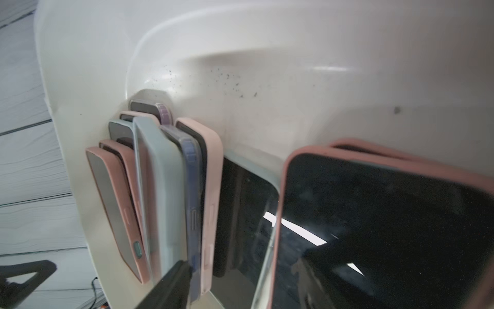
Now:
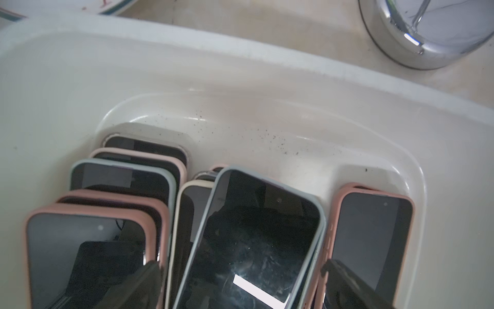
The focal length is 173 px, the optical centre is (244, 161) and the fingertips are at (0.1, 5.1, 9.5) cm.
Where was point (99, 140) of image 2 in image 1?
[128, 107]
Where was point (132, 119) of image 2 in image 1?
[142, 85]
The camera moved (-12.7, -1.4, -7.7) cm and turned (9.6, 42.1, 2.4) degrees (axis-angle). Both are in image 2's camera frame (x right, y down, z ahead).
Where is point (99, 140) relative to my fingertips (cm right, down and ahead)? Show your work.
Same point in image 1: (128, 107)
Lens distortion: small
Without the rotation = (128, 107) rotated by (-9.6, -42.1, -2.4) degrees = (-395, 78)
Shift in x = -395 - 99 = -494 px
Pixels from centre = -395 - 244 = -639 px
Depth = (focal length * move right - pixels from centre * move ahead) / shift = (173 * (-12.7) - (-639) * (-7.7)) / (-494) = (-2197.1 - 4920.3) / (-494) = -7117.4 / (-494) = 14.4 cm
Right of the camera ~ -12.1 cm
Down from the camera ~ -1.6 cm
From the fingertips = (right, down, depth) - fingertips = (-12.1, -1.6, 14.4) - (0.1, 5.1, 9.5) = (-12.2, -6.7, 4.9) cm
Would closing now pinch that exact spot? no
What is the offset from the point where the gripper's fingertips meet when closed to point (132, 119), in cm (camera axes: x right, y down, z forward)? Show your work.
Same point in image 1: (142, 85)
Lens distortion: small
Without the rotation = (142, 85) rotated by (-9.6, -42.1, -2.4) degrees = (-258, 39)
Shift in x = -258 - 132 = -390 px
Pixels from centre = -258 - 244 = -502 px
Depth = (focal length * move right - pixels from centre * move ahead) / shift = (173 * (-12.7) - (-502) * (-7.7)) / (-390) = (-2197.1 - 3865.4) / (-390) = -6062.5 / (-390) = 15.5 cm
Right of the camera ~ -10.0 cm
Down from the camera ~ -3.5 cm
From the fingertips = (right, down, depth) - fingertips = (-10.0, -3.5, 15.5) - (0.1, 5.1, 9.5) = (-10.1, -8.6, 6.0) cm
Would closing now pinch that exact spot? no
